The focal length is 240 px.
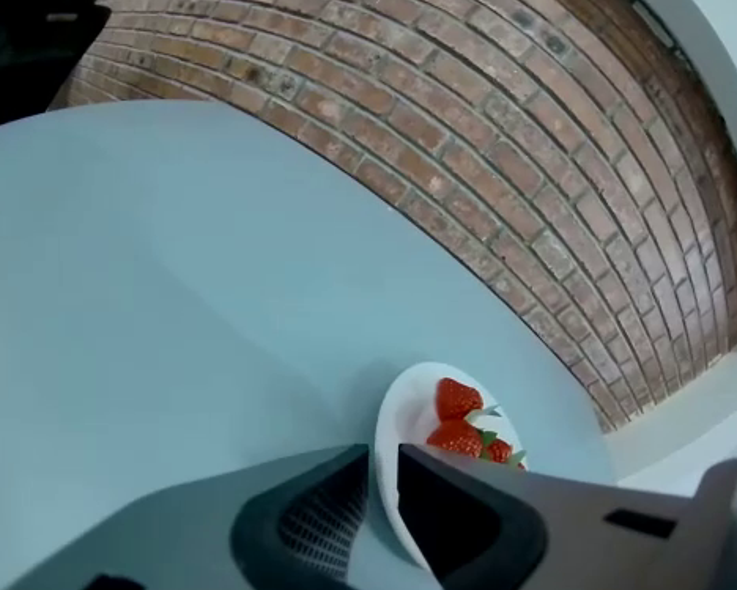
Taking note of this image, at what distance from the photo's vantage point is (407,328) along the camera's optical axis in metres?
0.213

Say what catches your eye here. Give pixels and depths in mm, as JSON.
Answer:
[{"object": "strawberries", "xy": [457, 403], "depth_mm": 135}, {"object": "brick wall", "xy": [512, 137], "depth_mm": 343}]

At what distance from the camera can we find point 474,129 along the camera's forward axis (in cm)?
35.9

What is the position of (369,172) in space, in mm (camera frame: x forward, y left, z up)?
(445, 1, 238)

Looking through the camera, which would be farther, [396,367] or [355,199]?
[355,199]

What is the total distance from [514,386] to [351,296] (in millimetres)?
239

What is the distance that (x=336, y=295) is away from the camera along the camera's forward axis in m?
0.191

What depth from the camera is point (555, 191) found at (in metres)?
0.356

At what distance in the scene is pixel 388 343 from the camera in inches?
7.23

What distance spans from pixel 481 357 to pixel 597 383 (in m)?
0.605

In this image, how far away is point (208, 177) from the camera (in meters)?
0.211

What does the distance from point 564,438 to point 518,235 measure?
37.0 centimetres

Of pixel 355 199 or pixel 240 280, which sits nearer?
pixel 240 280

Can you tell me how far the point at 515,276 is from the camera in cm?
44.8

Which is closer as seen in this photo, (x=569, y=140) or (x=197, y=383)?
(x=197, y=383)

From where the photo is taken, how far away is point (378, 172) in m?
0.440

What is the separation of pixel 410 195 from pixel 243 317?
40.1cm

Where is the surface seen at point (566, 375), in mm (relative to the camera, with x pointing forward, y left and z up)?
(450, -486, -183)
